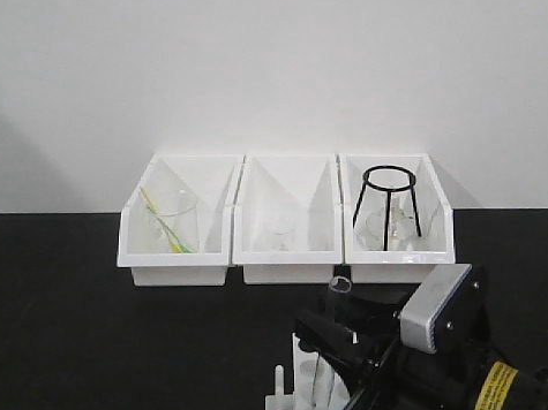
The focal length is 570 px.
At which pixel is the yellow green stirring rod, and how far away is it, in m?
(175, 242), 0.901 m
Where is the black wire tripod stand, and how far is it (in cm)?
(367, 183), 98.1 cm
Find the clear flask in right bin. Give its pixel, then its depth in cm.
(370, 232), 94.1 cm
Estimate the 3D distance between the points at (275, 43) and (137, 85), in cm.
23.6
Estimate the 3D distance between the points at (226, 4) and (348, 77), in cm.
22.4
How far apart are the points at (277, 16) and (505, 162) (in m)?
0.466
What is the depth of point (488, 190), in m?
1.010
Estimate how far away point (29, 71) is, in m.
0.918
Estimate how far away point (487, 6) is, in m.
0.885
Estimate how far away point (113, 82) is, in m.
0.923
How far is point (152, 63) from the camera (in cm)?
90.8
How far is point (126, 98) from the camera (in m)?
0.935
